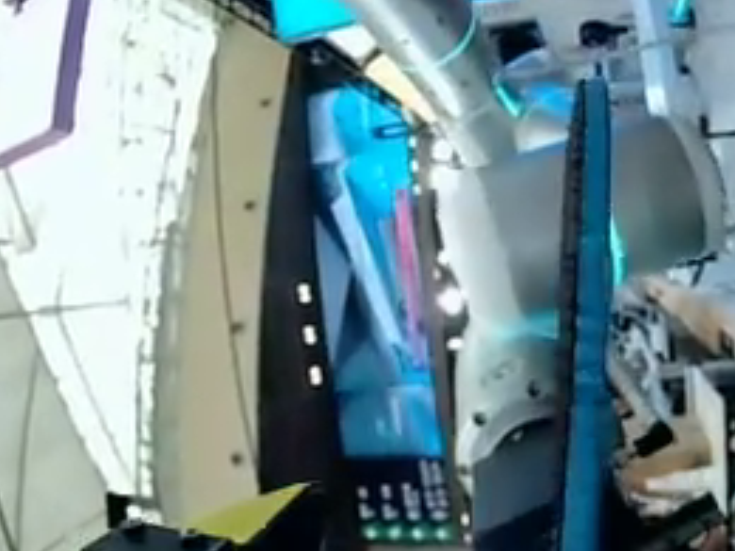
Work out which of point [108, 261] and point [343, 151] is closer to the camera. point [108, 261]
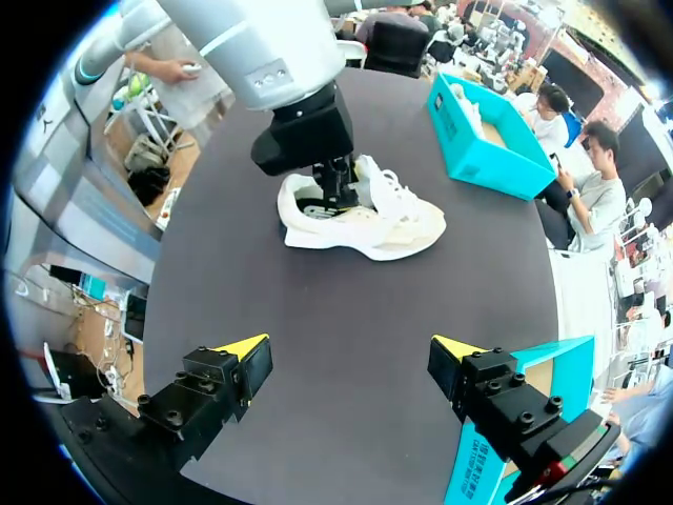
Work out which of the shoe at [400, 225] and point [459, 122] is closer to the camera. the shoe at [400, 225]
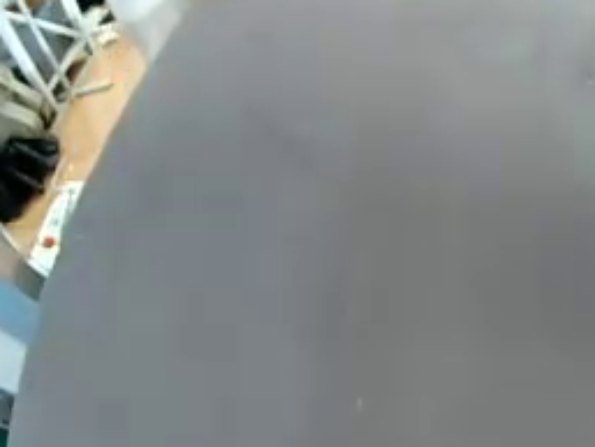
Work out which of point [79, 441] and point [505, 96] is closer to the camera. point [79, 441]
